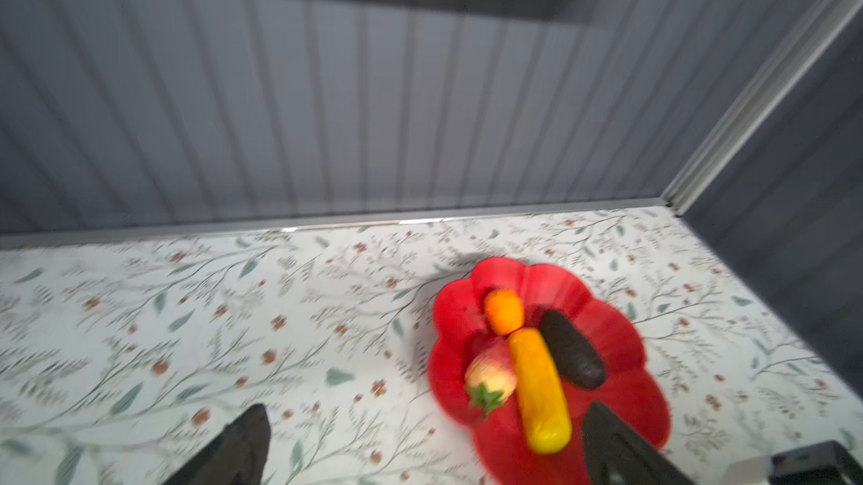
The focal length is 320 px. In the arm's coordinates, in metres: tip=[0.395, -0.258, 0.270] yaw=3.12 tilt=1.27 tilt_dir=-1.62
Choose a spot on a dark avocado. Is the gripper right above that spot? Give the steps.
Dark avocado: at (572, 348)
Spot straight below the gripper: below the picture
Offset right in the picture ≈ 0.190 m
Offset up in the picture ≈ 0.140 m
Picture right, in the arm's axes = (cos(yaw), sin(yaw)) = (cos(3.12), sin(3.12)) = (-1.000, 0.022)
Picture up, in the arm's axes = (-sin(yaw), cos(yaw)) = (-0.022, -1.000)
Move = offset right * picture right + offset up * picture up = 0.190 * (-1.000, 0.022) + 0.140 * (-0.022, -1.000) = (-0.193, -0.136) m
Target = tip + move = (0.395, -0.258) + (-0.193, -0.136) = (0.202, -0.394) m
Distance to move = sqrt((-0.193)^2 + (-0.136)^2) = 0.236 m
Lined up (within 0.02 m)? 0.236 >= 0.02, so no
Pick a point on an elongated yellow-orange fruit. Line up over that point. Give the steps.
Elongated yellow-orange fruit: at (538, 386)
Spot straight below the gripper: below the picture
Offset right in the picture ≈ 0.144 m
Offset up in the picture ≈ 0.102 m
Picture right, in the arm's axes = (cos(yaw), sin(yaw)) = (cos(3.12), sin(3.12)) = (-1.000, 0.022)
Picture up, in the arm's axes = (-sin(yaw), cos(yaw)) = (-0.022, -1.000)
Move = offset right * picture right + offset up * picture up = 0.144 * (-1.000, 0.022) + 0.102 * (-0.022, -1.000) = (-0.146, -0.099) m
Target = tip + move = (0.395, -0.258) + (-0.146, -0.099) = (0.249, -0.357) m
Distance to move = sqrt((-0.146)^2 + (-0.099)^2) = 0.176 m
Already lined up (within 0.02 m)? 0.176 >= 0.02, so no
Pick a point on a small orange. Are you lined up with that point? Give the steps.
Small orange: at (504, 311)
Spot straight below the gripper: below the picture
Offset right in the picture ≈ 0.120 m
Offset up in the picture ≈ 0.180 m
Picture right, in the arm's axes = (cos(yaw), sin(yaw)) = (cos(3.12), sin(3.12)) = (-1.000, 0.022)
Picture up, in the arm's axes = (-sin(yaw), cos(yaw)) = (-0.022, -1.000)
Move = offset right * picture right + offset up * picture up = 0.120 * (-1.000, 0.022) + 0.180 * (-0.022, -1.000) = (-0.124, -0.177) m
Target = tip + move = (0.395, -0.258) + (-0.124, -0.177) = (0.271, -0.435) m
Distance to move = sqrt((-0.124)^2 + (-0.177)^2) = 0.216 m
Lined up (within 0.02 m)? 0.216 >= 0.02, so no
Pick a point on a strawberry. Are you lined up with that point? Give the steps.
Strawberry: at (491, 377)
Spot straight below the gripper: below the picture
Offset right in the picture ≈ 0.093 m
Offset up in the picture ≈ 0.105 m
Picture right, in the arm's axes = (cos(yaw), sin(yaw)) = (cos(3.12), sin(3.12)) = (-1.000, 0.022)
Picture up, in the arm's axes = (-sin(yaw), cos(yaw)) = (-0.022, -1.000)
Move = offset right * picture right + offset up * picture up = 0.093 * (-1.000, 0.022) + 0.105 * (-0.022, -1.000) = (-0.095, -0.103) m
Target = tip + move = (0.395, -0.258) + (-0.095, -0.103) = (0.300, -0.361) m
Distance to move = sqrt((-0.095)^2 + (-0.103)^2) = 0.140 m
Lined up (within 0.02 m)? 0.140 >= 0.02, so no
